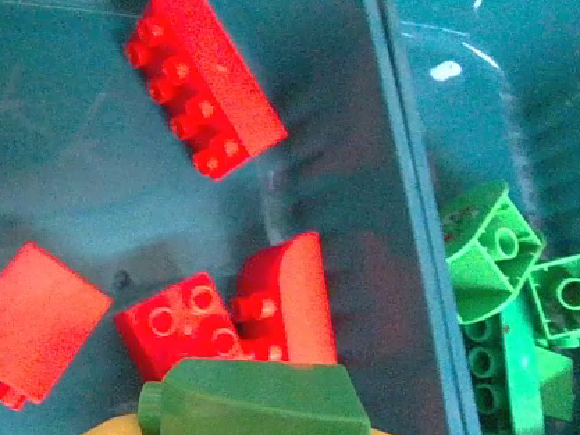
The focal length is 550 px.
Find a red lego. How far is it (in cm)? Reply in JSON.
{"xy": [189, 61], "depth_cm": 18.9}
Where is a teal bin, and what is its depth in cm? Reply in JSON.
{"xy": [513, 56], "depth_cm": 30.0}
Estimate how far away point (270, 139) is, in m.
0.196
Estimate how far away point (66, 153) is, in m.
0.193
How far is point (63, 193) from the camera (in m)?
0.190
